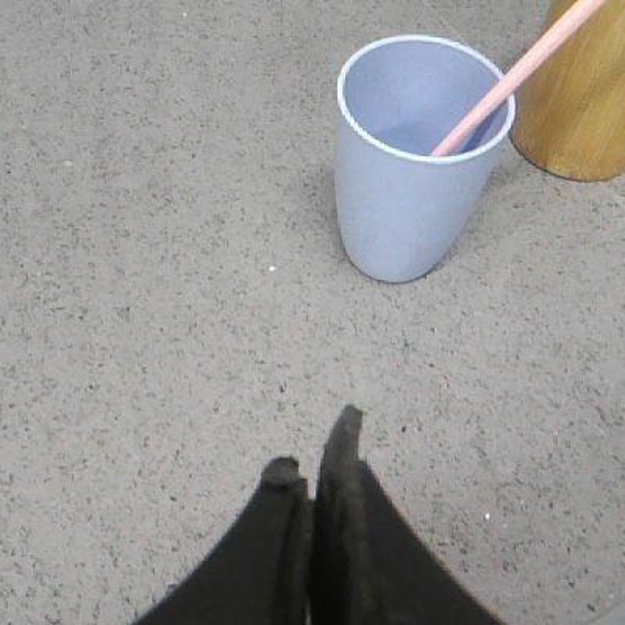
Input: How wide do my fingers need to spread to hold the blue cup seen at 407,202?
a) 3.9 cm
b) 12.8 cm
c) 23.4 cm
d) 7.1 cm
Output: d
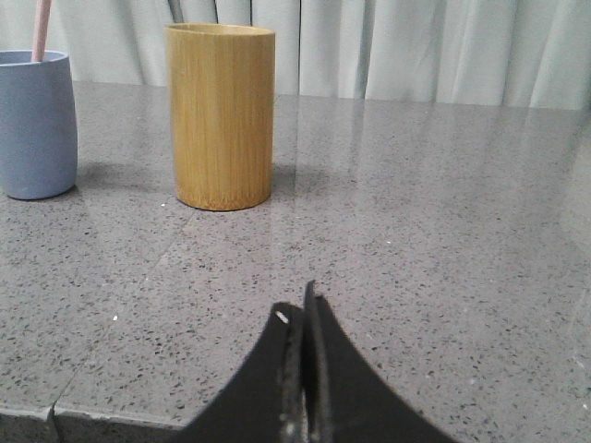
Input: How wide do my fingers need to spread to hold the bamboo cylinder seen at 220,64?
a) 7.6 cm
b) 16.6 cm
Output: a
